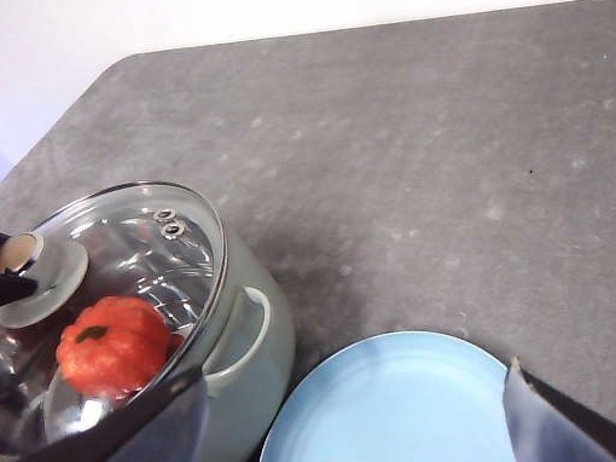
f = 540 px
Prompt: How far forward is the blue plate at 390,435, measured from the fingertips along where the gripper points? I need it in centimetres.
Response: 21.0 centimetres

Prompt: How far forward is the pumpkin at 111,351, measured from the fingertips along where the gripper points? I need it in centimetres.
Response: 22.9 centimetres

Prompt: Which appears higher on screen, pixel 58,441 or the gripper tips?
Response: the gripper tips

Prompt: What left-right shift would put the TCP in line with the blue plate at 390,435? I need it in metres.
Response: right by 0.026 metres

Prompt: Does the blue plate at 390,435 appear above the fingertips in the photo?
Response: no

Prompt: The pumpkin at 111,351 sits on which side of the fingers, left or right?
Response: left

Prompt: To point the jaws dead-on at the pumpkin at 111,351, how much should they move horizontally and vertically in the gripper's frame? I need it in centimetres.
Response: left by 17.4 centimetres, down by 12.0 centimetres

